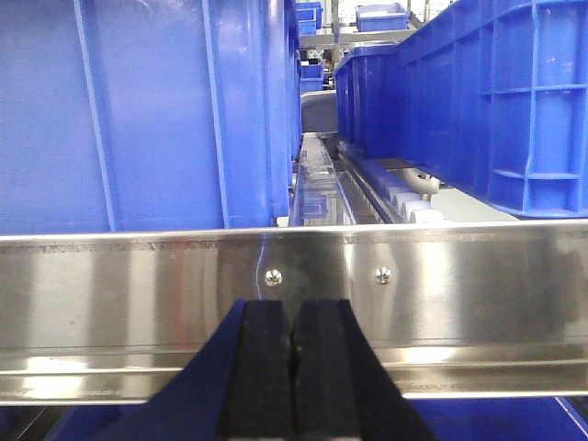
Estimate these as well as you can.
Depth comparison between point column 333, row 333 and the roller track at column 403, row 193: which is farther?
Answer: The roller track at column 403, row 193
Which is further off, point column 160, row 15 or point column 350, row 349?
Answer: Point column 160, row 15
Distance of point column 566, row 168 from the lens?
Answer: Around 281 mm
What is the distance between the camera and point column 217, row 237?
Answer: Around 266 mm
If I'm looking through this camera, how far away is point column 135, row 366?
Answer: Around 262 mm
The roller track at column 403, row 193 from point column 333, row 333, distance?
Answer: Around 361 mm
